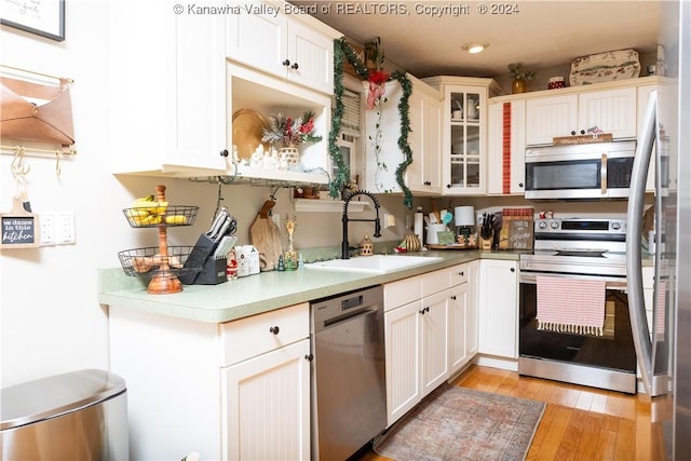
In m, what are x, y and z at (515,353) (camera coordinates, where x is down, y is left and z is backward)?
(0.90, -1.25, -3.27)

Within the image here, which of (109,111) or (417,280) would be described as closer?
(109,111)

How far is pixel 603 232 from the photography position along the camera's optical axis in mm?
3404

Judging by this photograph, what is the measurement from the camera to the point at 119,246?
5.73 feet

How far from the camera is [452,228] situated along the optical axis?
397cm

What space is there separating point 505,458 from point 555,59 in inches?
116

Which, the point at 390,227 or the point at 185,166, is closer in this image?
the point at 185,166

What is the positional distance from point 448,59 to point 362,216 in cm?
144

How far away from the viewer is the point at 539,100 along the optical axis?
3.49 meters

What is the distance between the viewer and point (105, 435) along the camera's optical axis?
4.33 feet

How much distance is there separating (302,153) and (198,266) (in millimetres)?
836

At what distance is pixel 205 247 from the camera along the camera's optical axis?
179cm

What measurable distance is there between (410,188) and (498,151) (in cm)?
103

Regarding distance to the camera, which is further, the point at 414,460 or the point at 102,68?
the point at 414,460

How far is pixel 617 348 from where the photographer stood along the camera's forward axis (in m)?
2.92

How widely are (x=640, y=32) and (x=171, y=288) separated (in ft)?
10.9

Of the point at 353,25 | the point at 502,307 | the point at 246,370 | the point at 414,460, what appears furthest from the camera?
the point at 502,307

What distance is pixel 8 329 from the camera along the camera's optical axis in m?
1.43

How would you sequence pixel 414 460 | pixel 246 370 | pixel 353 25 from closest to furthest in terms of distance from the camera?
pixel 246 370 → pixel 414 460 → pixel 353 25

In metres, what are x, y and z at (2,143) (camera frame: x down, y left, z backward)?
(-0.28, 1.09, -1.42)

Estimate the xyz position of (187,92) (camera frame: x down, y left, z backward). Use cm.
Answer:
(-49, 56, -158)

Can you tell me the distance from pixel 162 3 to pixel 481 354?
122 inches

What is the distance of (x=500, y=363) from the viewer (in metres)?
3.41
